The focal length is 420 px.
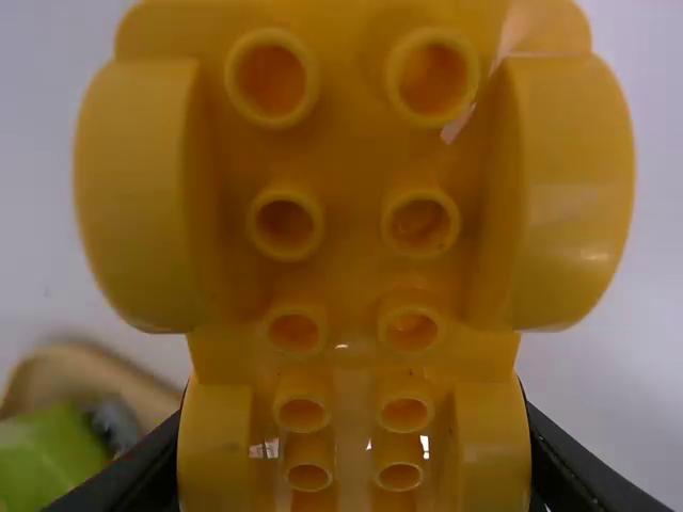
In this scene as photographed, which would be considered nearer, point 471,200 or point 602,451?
point 471,200

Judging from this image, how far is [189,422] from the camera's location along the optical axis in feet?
0.232

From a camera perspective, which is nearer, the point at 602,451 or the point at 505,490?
the point at 505,490

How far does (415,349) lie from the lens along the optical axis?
0.068 meters

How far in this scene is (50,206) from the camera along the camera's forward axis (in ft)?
0.630

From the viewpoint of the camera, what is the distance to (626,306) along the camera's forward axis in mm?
179

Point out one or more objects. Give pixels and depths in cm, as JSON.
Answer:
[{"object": "green block", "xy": [51, 462], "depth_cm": 19.3}]

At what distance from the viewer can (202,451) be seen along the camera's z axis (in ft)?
0.227

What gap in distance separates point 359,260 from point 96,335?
209 millimetres

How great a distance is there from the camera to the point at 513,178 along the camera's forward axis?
5.2cm

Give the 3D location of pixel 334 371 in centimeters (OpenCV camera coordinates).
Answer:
(-0.3, 2.0, 7.4)

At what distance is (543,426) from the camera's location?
0.074m

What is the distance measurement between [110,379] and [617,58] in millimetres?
268

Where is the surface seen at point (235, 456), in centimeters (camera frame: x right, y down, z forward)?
(-1.9, 3.3, 6.9)

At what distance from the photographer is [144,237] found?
0.050m

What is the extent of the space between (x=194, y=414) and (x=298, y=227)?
3.8 cm

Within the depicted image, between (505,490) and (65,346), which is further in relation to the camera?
(65,346)
